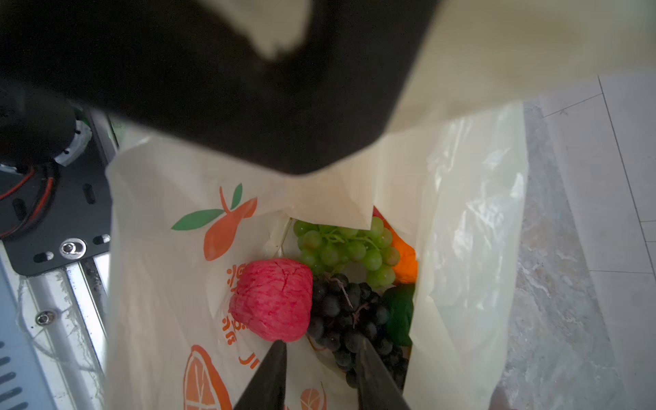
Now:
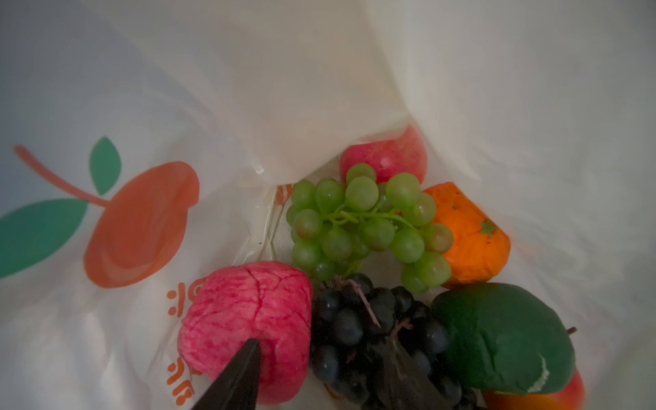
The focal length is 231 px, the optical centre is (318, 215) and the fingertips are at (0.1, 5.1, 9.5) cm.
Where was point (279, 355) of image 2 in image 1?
[296, 310]
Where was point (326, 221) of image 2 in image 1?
[324, 238]
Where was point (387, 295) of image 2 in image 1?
[356, 288]
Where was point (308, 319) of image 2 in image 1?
[310, 293]
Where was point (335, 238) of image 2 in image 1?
[329, 251]
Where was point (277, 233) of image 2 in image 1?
[285, 240]
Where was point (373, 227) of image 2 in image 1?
[353, 247]
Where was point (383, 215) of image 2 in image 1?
[360, 238]
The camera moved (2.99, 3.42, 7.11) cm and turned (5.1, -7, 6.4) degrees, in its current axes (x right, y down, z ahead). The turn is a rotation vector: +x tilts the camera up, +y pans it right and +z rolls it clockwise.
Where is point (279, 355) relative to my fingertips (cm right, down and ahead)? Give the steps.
In image 1: (296, 310)
Lens distortion: small
Corrected for the turn = (296, 310) rotated by (-5.1, 7, -6.4) degrees = (336, 335)
Disparity in x = 336 − 279 = 57 px
Pixels from centre = 336 − 318 = 18 px
Depth = (focal length × move right − pixels from centre × move ahead) ÷ disparity = (231 × 2.99 − 18 × 7.11) ÷ 57 = (690.69 − 127.98) ÷ 57 = 562.71 ÷ 57 = 9.9 cm
Right of the camera ≈ -1.7 cm
Down from the camera ≈ 5.6 cm
From the fingertips = (right, down, depth) − fingertips = (-1.7, 5.6, 9.9) − (0.1, 5.1, 9.5) = (-1.8, 0.5, 0.4) cm
Is that point where the fingertips would close? yes
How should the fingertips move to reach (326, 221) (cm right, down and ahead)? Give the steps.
In image 1: (324, 238)
Lens distortion: small
Corrected for the turn = (324, 238) rotated by (-5.1, 7, -6.4) degrees = (356, 257)
Disparity in y = 257 − 221 = 36 px
Pixels from centre = 257 − 215 = 42 px
Depth = (focal length × move down − pixels from centre × move ahead) ÷ disparity = (231 × 3.42 − 42 × 7.11) ÷ 36 = (790.02 − 298.62) ÷ 36 = 491.4 ÷ 36 = 13.6 cm
Right of the camera = (x − centre x) × depth ÷ focal length = (326 − 318) × 13.6 ÷ 231 = 0.5 cm
Down from the camera = (y − centre y) × depth ÷ focal length = (221 − 215) × 13.6 ÷ 231 = 0.4 cm
From the fingertips = (right, down, depth) − fingertips = (0.5, 0.4, 13.6) − (0.1, 5.1, 9.5) = (0.4, -4.7, 4.1) cm
Is that point where the fingertips would close? no
